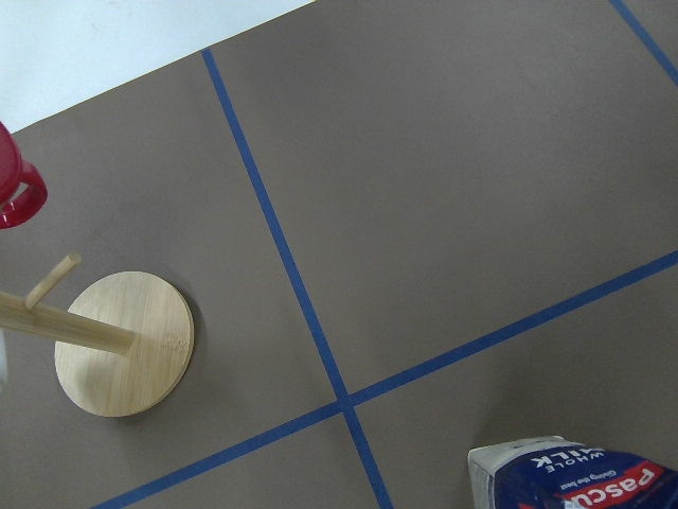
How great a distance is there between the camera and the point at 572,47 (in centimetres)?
48.2

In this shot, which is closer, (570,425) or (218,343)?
(570,425)

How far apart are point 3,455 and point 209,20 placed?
0.481 metres

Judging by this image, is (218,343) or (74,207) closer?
(218,343)

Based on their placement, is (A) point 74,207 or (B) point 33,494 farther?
(A) point 74,207

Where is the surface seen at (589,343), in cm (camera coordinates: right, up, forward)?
(20.3, -6.9, 40.0)

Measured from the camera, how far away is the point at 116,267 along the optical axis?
1.549 feet

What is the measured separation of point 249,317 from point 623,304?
0.317m

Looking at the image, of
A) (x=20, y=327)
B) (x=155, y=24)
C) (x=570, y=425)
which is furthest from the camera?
(x=155, y=24)

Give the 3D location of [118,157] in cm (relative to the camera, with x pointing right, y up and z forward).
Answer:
(-22.9, 10.3, 50.9)

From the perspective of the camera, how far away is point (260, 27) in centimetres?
53.6

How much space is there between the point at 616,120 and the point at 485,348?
24.6 centimetres

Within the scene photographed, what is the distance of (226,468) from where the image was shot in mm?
406

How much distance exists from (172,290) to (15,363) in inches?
6.49

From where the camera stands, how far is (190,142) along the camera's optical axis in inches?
19.82

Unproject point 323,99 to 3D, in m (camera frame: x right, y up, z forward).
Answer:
(-0.016, 0.160, 0.500)

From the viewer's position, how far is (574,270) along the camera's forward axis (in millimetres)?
418

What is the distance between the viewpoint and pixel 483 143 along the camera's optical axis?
0.463m

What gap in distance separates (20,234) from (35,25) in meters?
0.278

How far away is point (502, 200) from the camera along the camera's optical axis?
44.4 cm

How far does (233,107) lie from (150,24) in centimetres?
16.4

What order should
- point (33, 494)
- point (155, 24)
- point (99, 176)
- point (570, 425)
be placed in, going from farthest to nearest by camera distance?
point (155, 24) → point (99, 176) → point (33, 494) → point (570, 425)

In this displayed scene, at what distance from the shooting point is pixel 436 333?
41.7 cm
